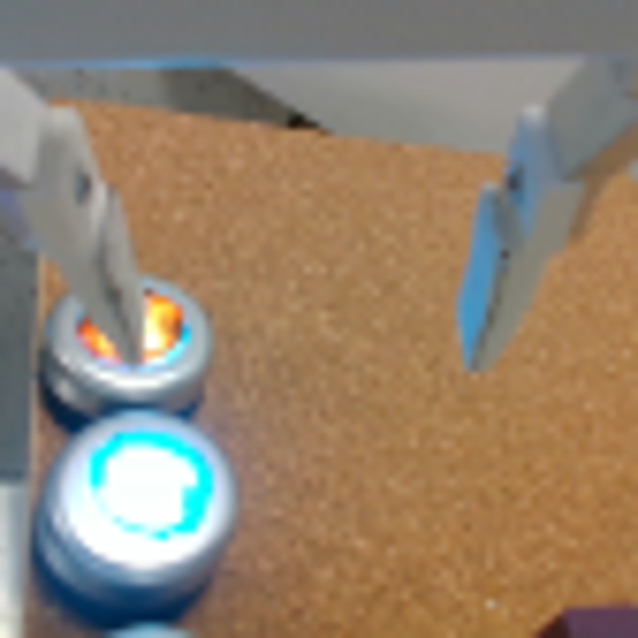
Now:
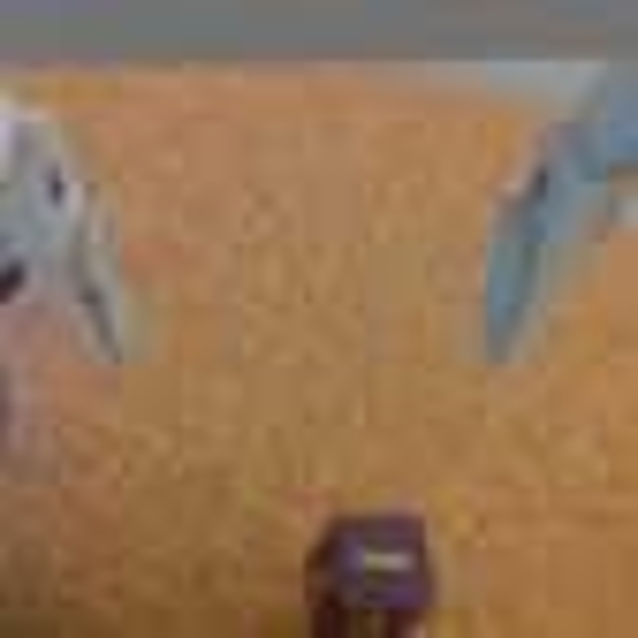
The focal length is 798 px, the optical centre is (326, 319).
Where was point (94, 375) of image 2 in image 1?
[288, 483]
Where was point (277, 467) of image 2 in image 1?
[470, 560]
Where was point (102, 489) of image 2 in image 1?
[324, 600]
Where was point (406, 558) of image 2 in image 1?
out of view
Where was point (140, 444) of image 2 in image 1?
[345, 549]
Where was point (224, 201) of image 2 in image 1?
[355, 295]
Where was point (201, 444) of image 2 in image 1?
[398, 544]
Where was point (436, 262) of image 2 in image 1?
[553, 338]
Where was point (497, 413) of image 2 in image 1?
out of view
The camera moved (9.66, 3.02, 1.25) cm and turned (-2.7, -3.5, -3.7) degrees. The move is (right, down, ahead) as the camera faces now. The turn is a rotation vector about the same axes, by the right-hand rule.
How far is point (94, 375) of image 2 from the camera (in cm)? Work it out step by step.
In image 1: (288, 483)
Lens distortion: small
Without the rotation = (288, 483) rotated by (2.7, 3.5, 3.7) degrees = (328, 443)
Parallax in x = 328 - 94 = 234 px
Pixels from centre = 328 - 326 = 2 px
Depth = (focal length * move right - pixels from centre * move ahead) / parallax = (798 * 9.66 - 2 * 1.25) / 234 = (7708.68 - 2.5) / 234 = 7706.18 / 234 = 32.9 cm
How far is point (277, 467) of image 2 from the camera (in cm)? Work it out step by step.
In image 1: (470, 560)
Lens distortion: small
Without the rotation = (470, 560) rotated by (2.7, 3.5, 3.7) degrees = (504, 533)
Parallax in x = 504 - 277 = 227 px
Pixels from centre = 504 - 326 = 178 px
Depth = (focal length * move right - pixels from centre * move ahead) / parallax = (798 * 9.66 - 178 * 1.25) / 227 = (7708.68 - 222.5) / 227 = 7486.18 / 227 = 33.0 cm
